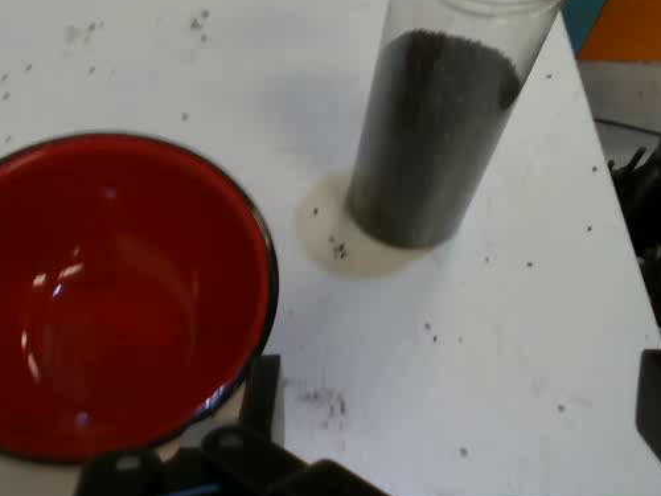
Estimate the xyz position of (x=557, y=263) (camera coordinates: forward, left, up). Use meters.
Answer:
(0.432, -0.121, -0.008)

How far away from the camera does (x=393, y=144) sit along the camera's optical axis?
0.36 metres

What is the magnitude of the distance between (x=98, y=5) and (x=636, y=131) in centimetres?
95.2

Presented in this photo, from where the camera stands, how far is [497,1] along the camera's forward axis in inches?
10.93

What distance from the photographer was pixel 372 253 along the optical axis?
426mm

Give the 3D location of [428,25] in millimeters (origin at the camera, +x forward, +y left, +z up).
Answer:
(296, -36, 82)

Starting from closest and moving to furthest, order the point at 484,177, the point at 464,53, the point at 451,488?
the point at 464,53 < the point at 451,488 < the point at 484,177

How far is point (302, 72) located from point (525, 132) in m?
0.14

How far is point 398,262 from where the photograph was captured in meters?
0.42

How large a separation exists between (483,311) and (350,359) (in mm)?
74

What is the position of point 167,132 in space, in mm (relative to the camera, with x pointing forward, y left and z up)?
(453, 93, 66)

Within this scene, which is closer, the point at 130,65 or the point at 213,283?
the point at 213,283

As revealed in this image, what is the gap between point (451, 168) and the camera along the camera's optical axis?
36.4 cm

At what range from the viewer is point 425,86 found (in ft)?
1.05

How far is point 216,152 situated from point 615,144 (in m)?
0.92

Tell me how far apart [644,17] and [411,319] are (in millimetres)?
978

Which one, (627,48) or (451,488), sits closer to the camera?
(451,488)

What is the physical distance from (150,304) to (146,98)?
0.14m

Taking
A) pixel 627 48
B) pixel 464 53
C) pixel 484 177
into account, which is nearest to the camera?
pixel 464 53

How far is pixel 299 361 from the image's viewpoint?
39.1 cm

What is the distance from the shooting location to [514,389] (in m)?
0.39

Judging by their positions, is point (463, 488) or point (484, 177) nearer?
point (463, 488)

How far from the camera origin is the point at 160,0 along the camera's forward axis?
503 millimetres
